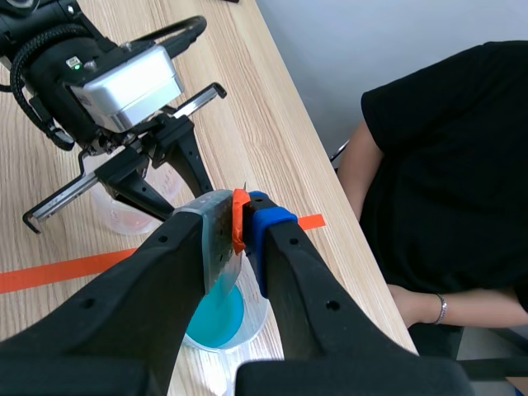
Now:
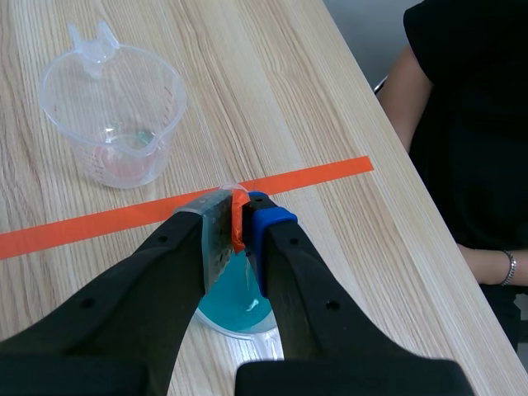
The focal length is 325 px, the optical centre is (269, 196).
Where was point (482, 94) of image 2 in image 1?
[416, 166]
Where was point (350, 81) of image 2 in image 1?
[311, 151]
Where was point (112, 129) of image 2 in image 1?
hidden
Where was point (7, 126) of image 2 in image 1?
[42, 182]
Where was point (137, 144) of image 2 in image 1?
hidden
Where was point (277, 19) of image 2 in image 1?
[256, 99]
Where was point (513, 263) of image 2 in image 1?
[444, 305]
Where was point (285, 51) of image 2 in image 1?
[261, 126]
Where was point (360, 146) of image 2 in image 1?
[315, 206]
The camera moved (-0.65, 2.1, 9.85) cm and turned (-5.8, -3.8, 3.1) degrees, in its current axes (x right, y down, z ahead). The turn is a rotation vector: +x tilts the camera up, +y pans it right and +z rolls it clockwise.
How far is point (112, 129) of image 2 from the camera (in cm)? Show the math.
Same point in image 1: hidden, so can't triangulate
Depth by eye ≈ 30.2 cm
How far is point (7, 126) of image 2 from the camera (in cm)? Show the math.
Same point in image 1: (42, 182)
Lens distortion: small
With the camera's turn undone = (42, 182) rotated by (5.8, 3.8, -3.1) degrees = (70, 161)
Disparity in x = 70 - 7 = 63 px
Pixels from centre = 70 - 269 = -199 px
Depth = (focal length × move right - pixels from centre × move ahead) / disparity = (325 × (-0.65) - (-199) × 9.85) / 63 = (-211.25 - (-1960.15)) / 63 = 1748.9 / 63 = 27.8 cm
